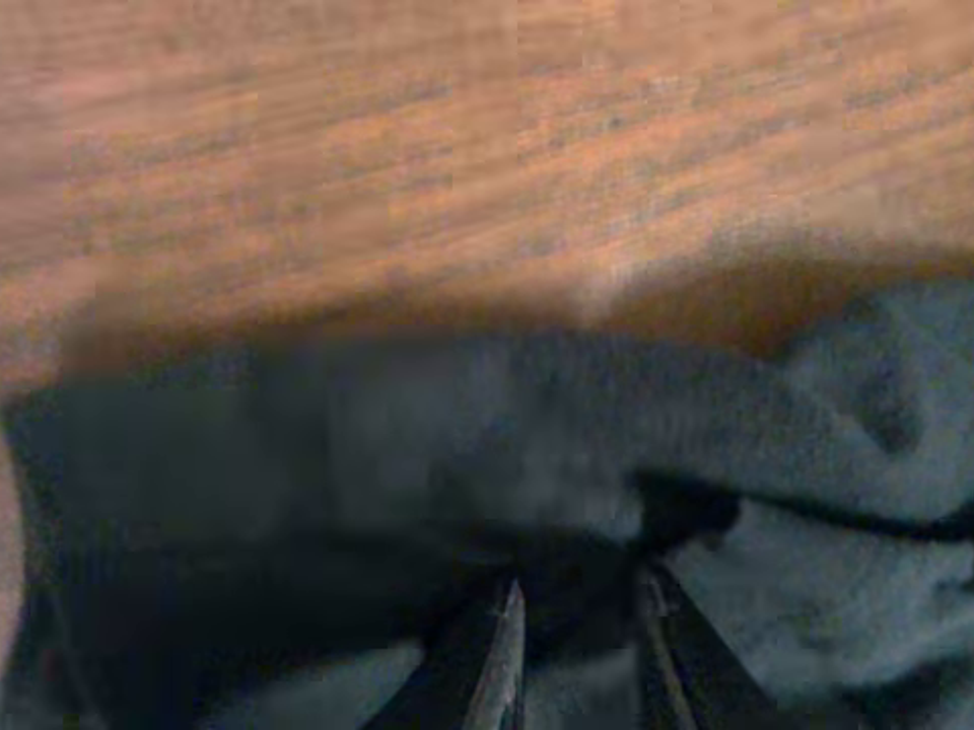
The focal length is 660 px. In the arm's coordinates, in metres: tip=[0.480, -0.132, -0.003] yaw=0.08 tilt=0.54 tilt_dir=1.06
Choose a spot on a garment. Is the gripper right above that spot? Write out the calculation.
Garment: pixel (922, 497)
Where the gripper would land: (565, 586)
Error right in the image: about 0.071 m
Error up in the image: about 0.009 m
Image right, in the arm's axes = (cos(yaw), sin(yaw)) = (cos(0.08), sin(0.08)) = (0.997, 0.080)
Image up, in the arm's axes = (-sin(yaw), cos(yaw)) = (-0.080, 0.997)
Move = error right * image right + error up * image up = 0.071 * (0.997, 0.080) + 0.009 * (-0.080, 0.997) = (0.070, 0.015) m
Goal = tip + move = (0.480, -0.132) + (0.070, 0.015) = (0.550, -0.117) m
Distance to move = sqrt(0.070^2 + 0.015^2) = 0.072 m
Lined up (within 0.02 m)? 0.072 >= 0.02, so no
